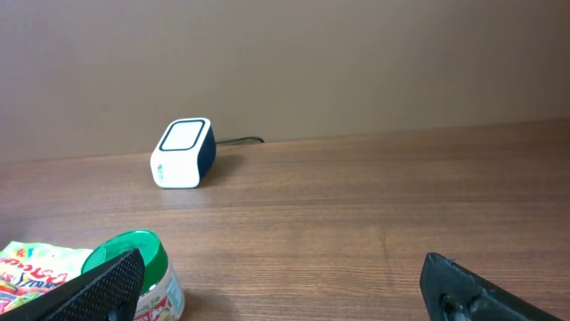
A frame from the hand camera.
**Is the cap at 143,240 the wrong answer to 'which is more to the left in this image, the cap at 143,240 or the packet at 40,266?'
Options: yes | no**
yes

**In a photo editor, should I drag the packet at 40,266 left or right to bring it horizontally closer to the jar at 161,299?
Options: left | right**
right

